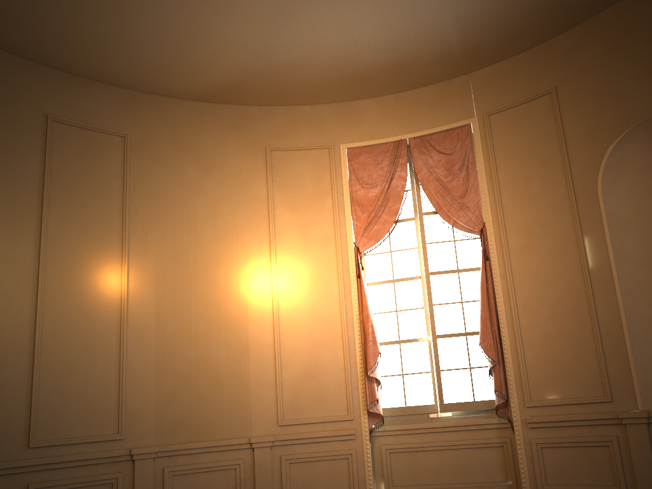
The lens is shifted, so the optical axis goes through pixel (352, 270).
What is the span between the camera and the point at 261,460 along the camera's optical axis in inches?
200

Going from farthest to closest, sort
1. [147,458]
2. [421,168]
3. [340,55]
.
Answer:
[421,168]
[340,55]
[147,458]

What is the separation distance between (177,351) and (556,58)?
4.39 metres

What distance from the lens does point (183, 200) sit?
5499 mm

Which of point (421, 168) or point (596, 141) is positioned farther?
point (421, 168)

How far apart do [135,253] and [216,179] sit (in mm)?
1109

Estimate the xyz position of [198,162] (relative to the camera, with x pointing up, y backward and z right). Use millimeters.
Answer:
(1087, -5655, -1540)

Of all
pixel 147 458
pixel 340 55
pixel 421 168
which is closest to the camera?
pixel 147 458

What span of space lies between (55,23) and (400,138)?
3.23 meters

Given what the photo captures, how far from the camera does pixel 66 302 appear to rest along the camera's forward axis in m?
4.73

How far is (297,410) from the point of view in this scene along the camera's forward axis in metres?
5.28

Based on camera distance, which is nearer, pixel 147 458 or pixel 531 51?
pixel 147 458

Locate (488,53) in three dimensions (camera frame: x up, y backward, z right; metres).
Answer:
(2.08, -5.40, 1.30)

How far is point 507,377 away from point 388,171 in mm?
2342

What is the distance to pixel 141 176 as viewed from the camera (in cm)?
537

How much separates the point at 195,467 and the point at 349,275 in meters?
2.25

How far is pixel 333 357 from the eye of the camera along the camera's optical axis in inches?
213

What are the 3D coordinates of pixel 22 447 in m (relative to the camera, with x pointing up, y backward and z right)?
(-1.35, -4.29, -2.50)

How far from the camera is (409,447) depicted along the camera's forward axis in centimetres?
534

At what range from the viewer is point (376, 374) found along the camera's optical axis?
5.30 metres

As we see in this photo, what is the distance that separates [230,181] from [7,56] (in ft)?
7.04

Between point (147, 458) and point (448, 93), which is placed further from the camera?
point (448, 93)

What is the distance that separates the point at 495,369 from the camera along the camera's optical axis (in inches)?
197
